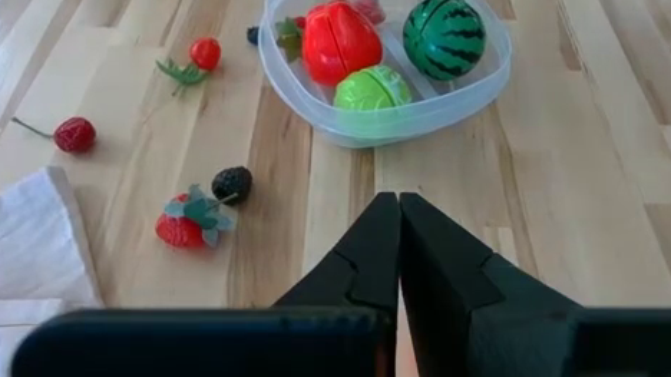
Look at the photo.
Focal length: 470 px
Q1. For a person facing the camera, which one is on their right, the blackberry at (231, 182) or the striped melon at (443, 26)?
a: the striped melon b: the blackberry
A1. b

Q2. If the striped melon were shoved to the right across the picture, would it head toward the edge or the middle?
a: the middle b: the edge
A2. b

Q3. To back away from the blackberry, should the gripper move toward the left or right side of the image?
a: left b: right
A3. b

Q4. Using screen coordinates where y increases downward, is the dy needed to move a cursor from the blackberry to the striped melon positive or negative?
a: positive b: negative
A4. b

